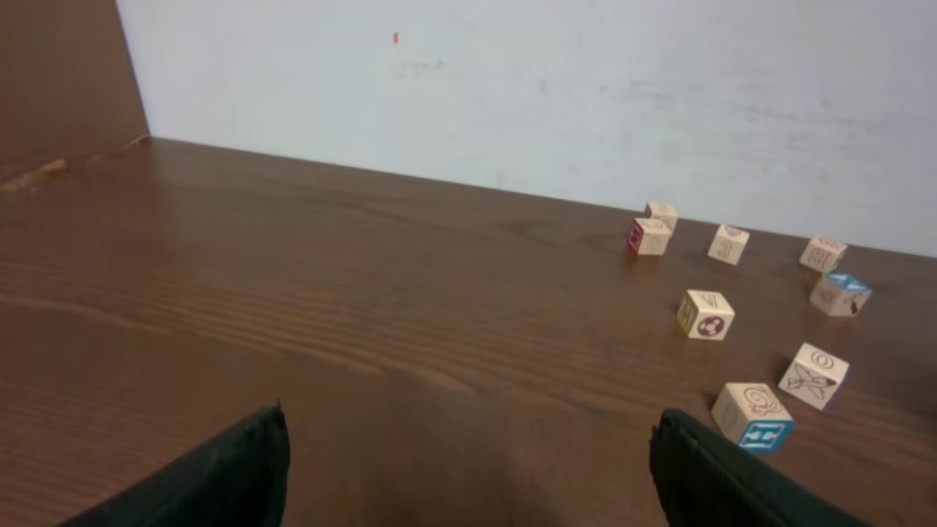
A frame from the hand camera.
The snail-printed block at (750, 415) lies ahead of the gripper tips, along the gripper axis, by 146 millimeters.
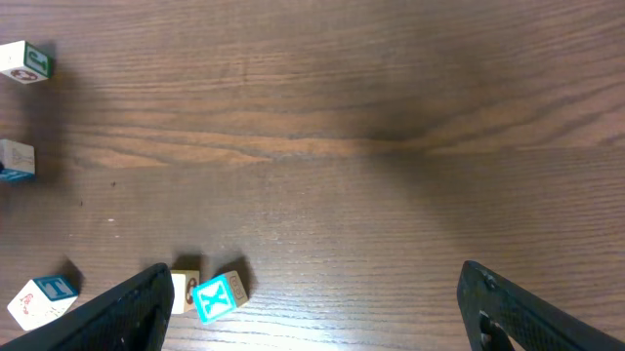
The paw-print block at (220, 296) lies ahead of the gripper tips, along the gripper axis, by 112 millimeters.
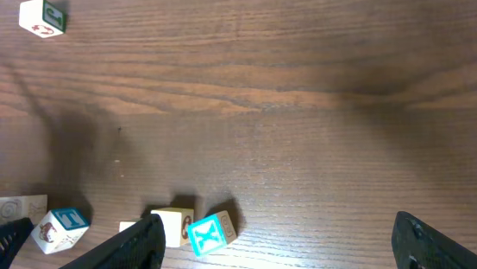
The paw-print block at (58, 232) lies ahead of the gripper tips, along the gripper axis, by 133 millimeters.
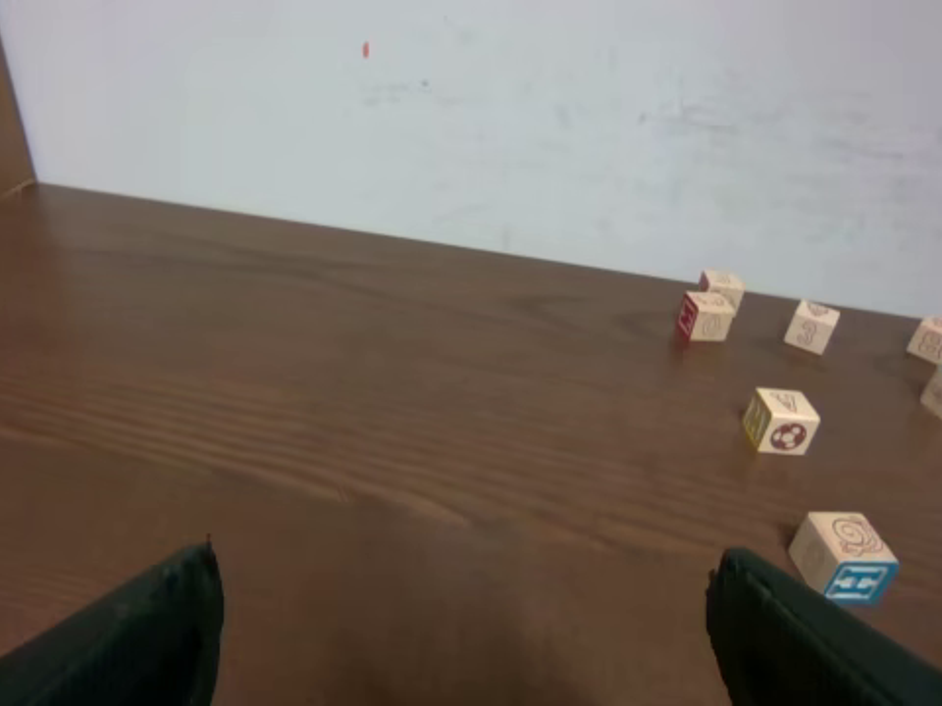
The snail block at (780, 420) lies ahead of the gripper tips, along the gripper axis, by 252 millimeters.
